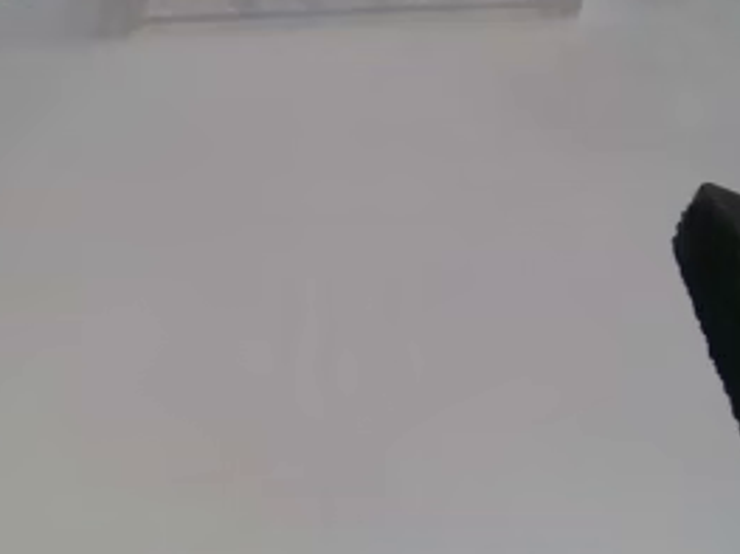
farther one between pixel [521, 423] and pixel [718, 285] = pixel [521, 423]
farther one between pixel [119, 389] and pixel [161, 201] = pixel [161, 201]
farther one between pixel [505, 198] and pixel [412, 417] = pixel [505, 198]
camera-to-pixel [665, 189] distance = 36.8 centimeters
